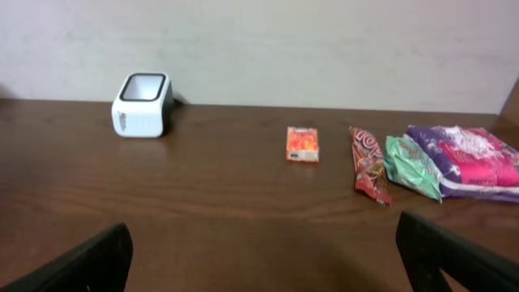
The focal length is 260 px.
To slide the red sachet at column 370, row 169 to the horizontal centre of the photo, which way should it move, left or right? left
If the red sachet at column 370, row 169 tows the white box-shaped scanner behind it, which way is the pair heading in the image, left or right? right
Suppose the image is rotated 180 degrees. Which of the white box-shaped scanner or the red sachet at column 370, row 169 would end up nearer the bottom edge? the white box-shaped scanner
